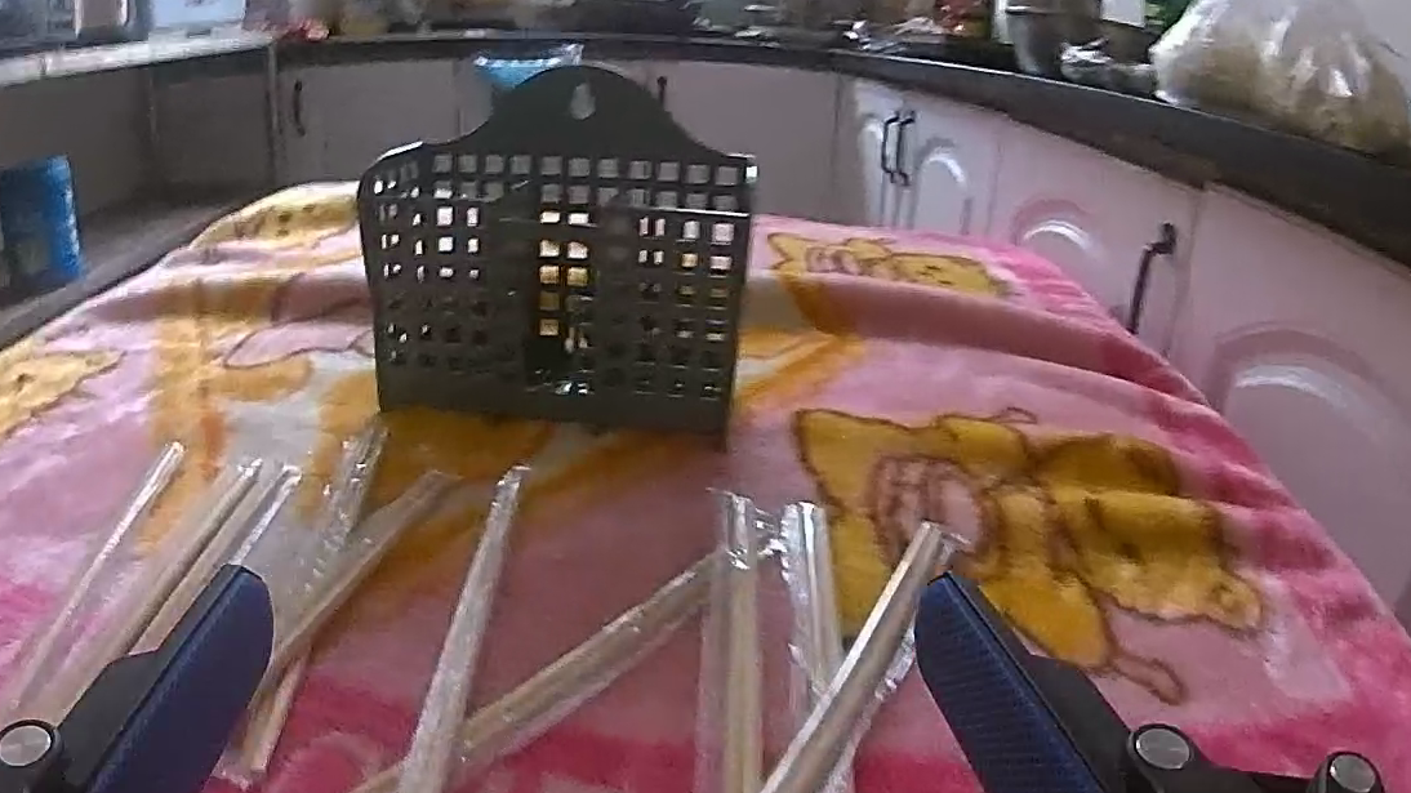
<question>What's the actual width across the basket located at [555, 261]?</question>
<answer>6.9 inches.</answer>
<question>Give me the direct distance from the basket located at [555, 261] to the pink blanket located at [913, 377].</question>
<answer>8.7 inches.</answer>
